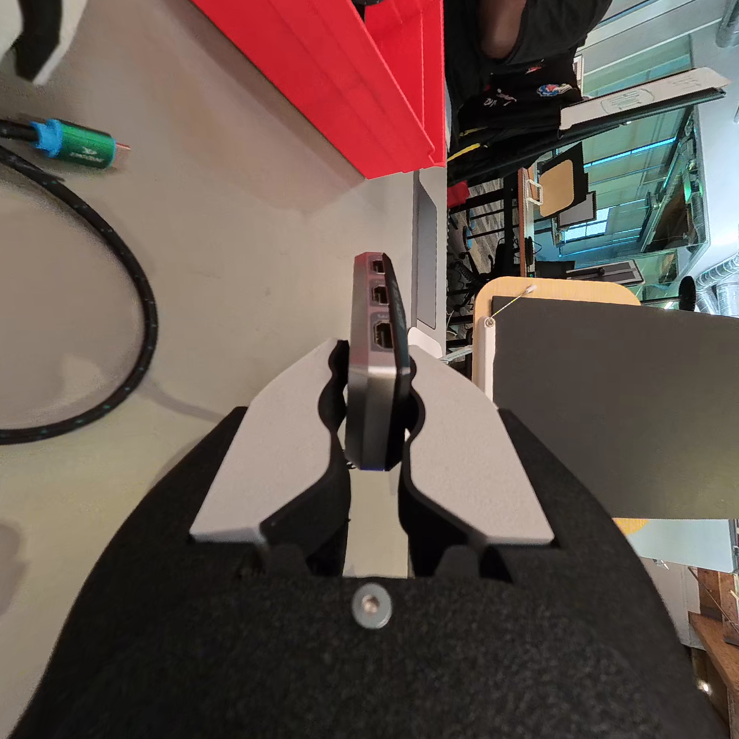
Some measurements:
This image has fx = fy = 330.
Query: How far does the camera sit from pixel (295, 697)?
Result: It's roughly 4.0 centimeters from the lens.
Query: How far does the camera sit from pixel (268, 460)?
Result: It's roughly 7.7 centimeters from the lens.
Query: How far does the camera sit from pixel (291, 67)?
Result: It's roughly 28.6 centimeters from the lens.
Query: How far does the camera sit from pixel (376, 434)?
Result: It's roughly 9.8 centimeters from the lens.
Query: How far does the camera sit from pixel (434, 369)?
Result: It's roughly 10.8 centimeters from the lens.
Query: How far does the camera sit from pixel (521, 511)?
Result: It's roughly 6.6 centimeters from the lens.
